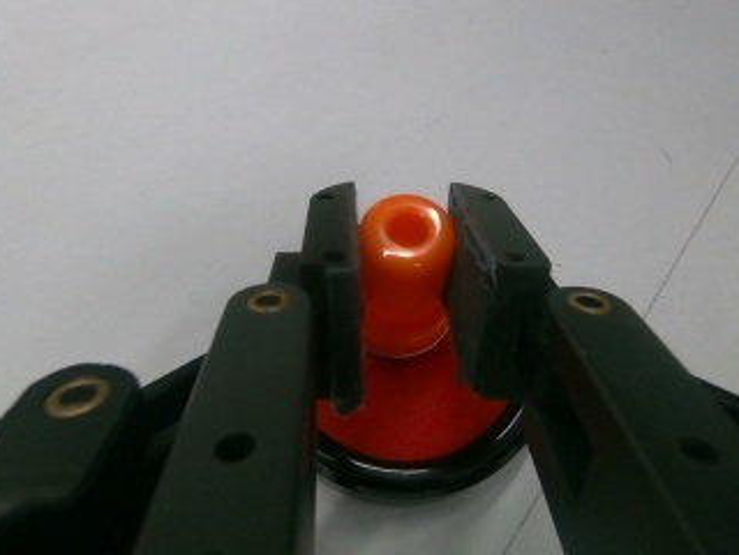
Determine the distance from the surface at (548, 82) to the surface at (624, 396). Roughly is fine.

6 inches

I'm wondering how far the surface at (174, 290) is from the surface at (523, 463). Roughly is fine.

4 inches

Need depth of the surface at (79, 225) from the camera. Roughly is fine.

6 inches

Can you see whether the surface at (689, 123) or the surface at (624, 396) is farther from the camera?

The surface at (689, 123)

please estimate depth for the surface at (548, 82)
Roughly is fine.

7 inches

